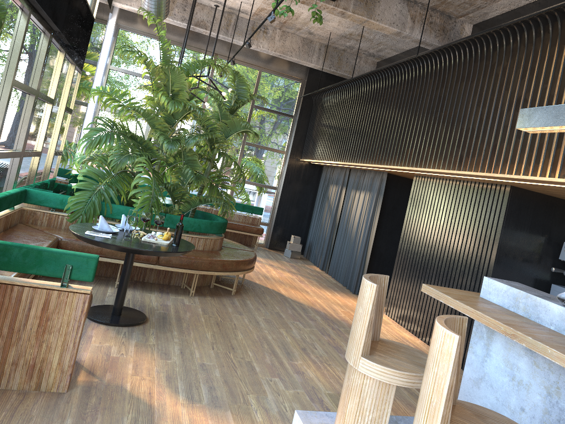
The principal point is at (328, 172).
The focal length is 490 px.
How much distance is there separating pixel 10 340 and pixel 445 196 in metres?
4.77

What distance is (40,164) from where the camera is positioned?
553 centimetres

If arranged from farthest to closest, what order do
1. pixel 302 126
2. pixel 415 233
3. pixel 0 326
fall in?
1. pixel 302 126
2. pixel 415 233
3. pixel 0 326

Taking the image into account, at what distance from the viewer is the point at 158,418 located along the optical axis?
9.71 feet

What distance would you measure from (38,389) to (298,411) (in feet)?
5.18

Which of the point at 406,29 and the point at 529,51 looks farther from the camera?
the point at 406,29

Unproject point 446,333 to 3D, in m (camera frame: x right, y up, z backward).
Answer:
(0.49, -0.66, -2.03)

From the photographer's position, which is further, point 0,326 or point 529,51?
point 529,51

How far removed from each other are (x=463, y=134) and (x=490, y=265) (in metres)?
1.41

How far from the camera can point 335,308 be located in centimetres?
667

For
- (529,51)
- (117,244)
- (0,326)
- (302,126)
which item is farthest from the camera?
(302,126)

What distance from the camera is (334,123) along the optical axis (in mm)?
9234

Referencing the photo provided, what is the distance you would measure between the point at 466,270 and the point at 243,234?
598cm

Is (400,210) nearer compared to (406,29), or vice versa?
(406,29)

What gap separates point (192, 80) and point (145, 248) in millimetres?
6664

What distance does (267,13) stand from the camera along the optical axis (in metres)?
8.99

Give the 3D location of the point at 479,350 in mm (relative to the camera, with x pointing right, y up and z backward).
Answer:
(1062, -1254, -3464)

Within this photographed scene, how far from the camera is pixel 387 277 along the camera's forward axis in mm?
3127

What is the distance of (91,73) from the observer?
20.8ft

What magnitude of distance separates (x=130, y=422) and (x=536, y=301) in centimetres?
255

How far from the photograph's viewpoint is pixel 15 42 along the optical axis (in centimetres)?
451

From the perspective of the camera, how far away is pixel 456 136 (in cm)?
544

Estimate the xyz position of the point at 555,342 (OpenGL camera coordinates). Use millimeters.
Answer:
(1191, -893, -2578)
